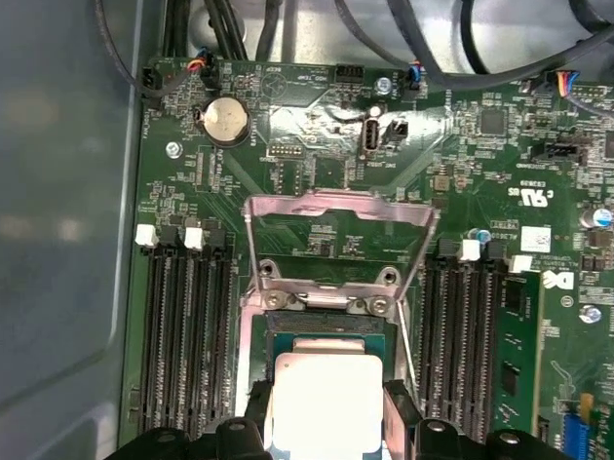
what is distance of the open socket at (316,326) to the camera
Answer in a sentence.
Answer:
From the viewpoint of this photo, the open socket at (316,326) is 0.160m away.
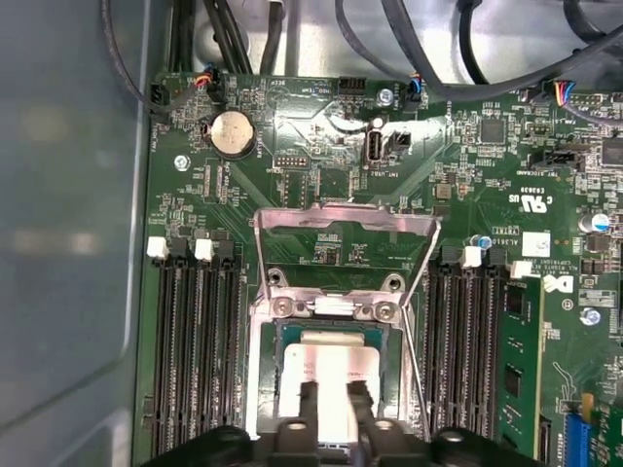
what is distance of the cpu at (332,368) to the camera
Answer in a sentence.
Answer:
From the viewpoint of this photo, the cpu at (332,368) is 0.171m away.
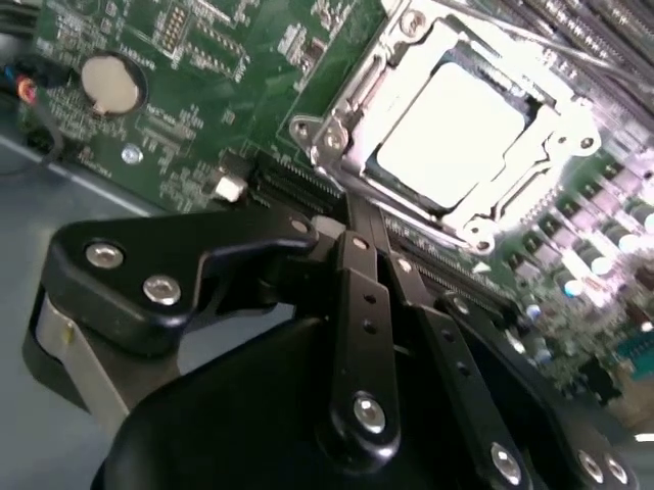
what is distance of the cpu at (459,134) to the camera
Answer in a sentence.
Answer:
From the viewpoint of this photo, the cpu at (459,134) is 0.146m away.
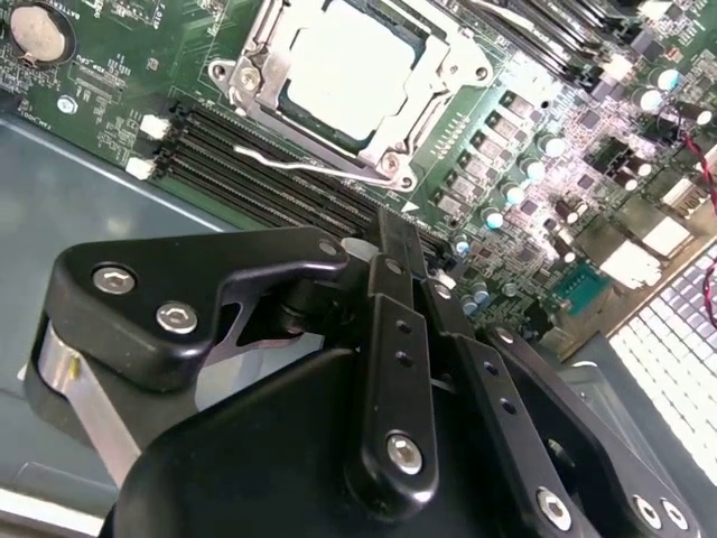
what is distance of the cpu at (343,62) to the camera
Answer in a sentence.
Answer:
From the viewpoint of this photo, the cpu at (343,62) is 0.175m away.
